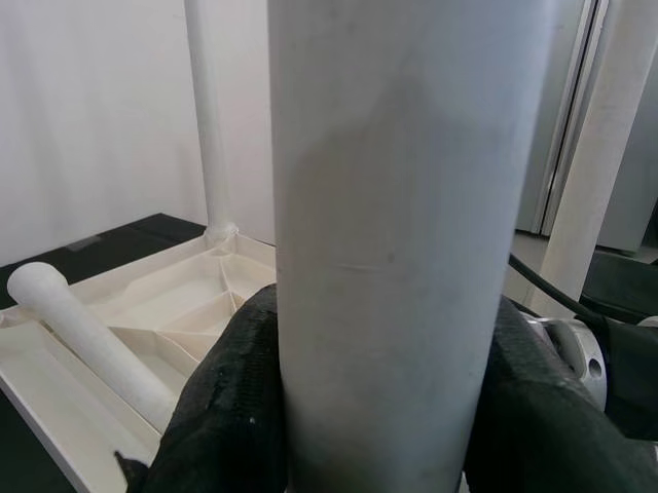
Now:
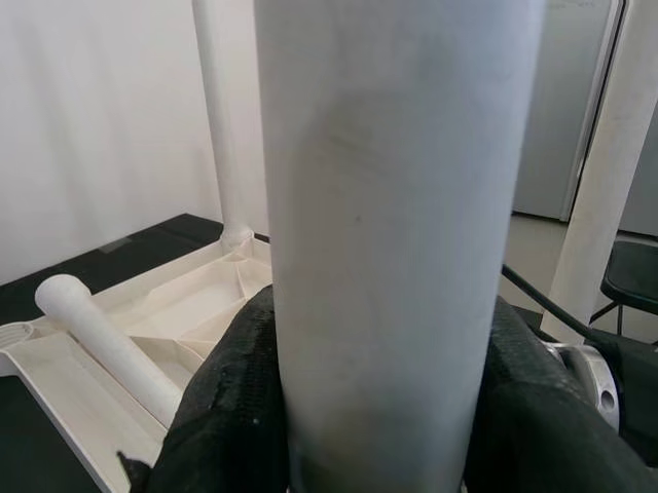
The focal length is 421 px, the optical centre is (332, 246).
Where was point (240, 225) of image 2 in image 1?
[224, 221]
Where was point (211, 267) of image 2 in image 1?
[193, 261]
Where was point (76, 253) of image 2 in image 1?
[50, 244]
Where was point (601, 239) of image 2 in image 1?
[587, 233]
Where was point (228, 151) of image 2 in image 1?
[215, 143]
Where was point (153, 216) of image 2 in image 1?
[133, 210]
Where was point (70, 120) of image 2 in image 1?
[50, 106]
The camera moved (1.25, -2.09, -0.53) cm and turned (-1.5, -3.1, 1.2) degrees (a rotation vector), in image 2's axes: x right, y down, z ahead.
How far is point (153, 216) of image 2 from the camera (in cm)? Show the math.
Same point in image 1: (133, 210)
Lens distortion: small
With the camera's turn undone = (133, 210) rotated by (1.5, 3.1, -1.2) degrees = (159, 204)
Disparity in y = 204 - 216 = -12 px
Pixels from centre = 204 - 246 = -42 px
Depth = (focal length * move down - pixels from centre * move ahead) / disparity = (421 * (-2.09) - (-42) * (-0.53)) / (-12) = (-879.89 - 22.26) / (-12) = -902.15 / (-12) = 75.2 cm
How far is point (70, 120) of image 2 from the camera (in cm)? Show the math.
Same point in image 1: (50, 106)
Lens distortion: small
With the camera's turn undone = (50, 106) rotated by (1.5, 3.1, -1.2) degrees = (77, 104)
Disparity in y = 104 - 120 = -16 px
Pixels from centre = 104 - 246 = -142 px
Depth = (focal length * move down - pixels from centre * move ahead) / disparity = (421 * (-2.09) - (-142) * (-0.53)) / (-16) = (-879.89 - 75.26) / (-16) = -955.15 / (-16) = 59.7 cm
